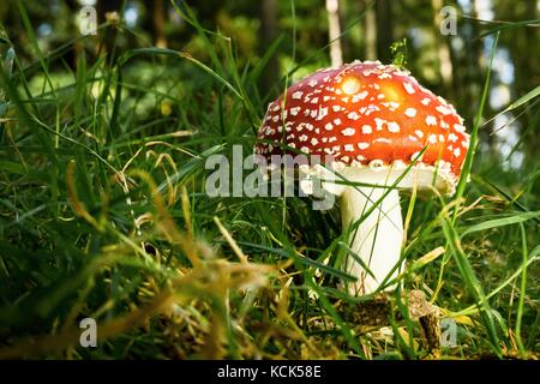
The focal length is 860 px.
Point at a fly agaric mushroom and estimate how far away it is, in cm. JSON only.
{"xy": [371, 150], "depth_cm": 47.7}
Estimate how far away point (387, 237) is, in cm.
52.0
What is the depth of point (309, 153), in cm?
48.2
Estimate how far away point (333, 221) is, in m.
0.551
